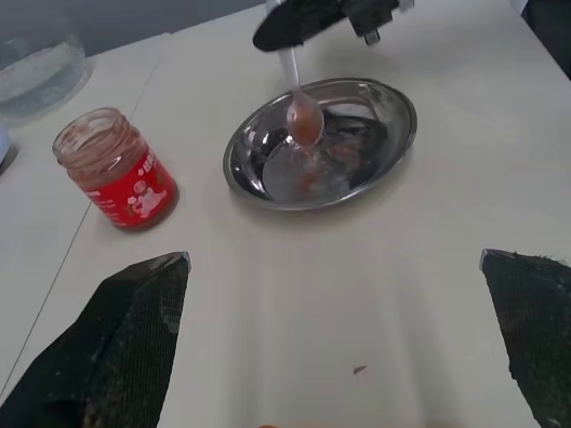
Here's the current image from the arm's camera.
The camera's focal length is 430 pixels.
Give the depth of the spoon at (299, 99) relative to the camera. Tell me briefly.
Looks like 32.5 cm.
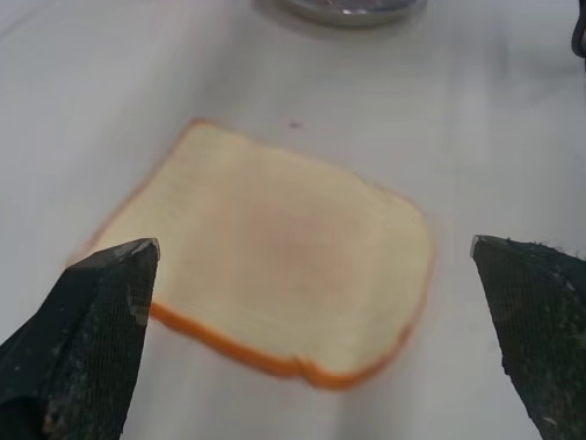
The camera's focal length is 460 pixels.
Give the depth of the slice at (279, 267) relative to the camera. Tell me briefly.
Looks like 21.0 cm.
